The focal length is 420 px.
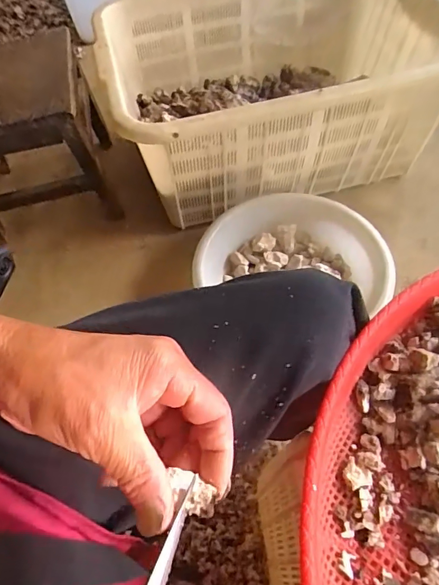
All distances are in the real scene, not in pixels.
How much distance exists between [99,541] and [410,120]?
0.78 m

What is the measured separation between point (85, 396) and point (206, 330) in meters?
0.12

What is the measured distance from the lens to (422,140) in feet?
2.66

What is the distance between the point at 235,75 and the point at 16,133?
0.49 metres

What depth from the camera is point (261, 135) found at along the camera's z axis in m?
0.67

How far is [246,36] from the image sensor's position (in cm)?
93.9

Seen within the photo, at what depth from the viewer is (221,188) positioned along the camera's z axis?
29.78 inches

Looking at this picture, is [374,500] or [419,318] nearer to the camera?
[374,500]

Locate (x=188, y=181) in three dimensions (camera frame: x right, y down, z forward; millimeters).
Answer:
(-53, -192, 717)

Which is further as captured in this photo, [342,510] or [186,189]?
[186,189]

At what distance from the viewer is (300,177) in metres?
0.79

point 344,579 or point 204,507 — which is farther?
point 344,579

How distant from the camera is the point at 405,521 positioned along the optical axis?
0.33 metres

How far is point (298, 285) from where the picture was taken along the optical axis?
303mm

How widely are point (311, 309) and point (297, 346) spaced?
27 millimetres

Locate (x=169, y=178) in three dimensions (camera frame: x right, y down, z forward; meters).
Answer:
(-0.084, -0.194, 0.706)

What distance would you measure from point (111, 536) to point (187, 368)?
0.574ft

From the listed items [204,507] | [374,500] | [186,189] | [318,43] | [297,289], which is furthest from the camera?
[318,43]

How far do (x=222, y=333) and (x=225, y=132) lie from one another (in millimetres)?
443

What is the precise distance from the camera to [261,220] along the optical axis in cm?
78.6

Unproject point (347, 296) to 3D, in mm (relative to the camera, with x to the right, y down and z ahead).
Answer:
(95, 2, 313)

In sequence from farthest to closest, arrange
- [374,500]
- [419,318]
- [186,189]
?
[186,189], [419,318], [374,500]

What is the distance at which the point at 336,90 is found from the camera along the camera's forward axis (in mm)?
620
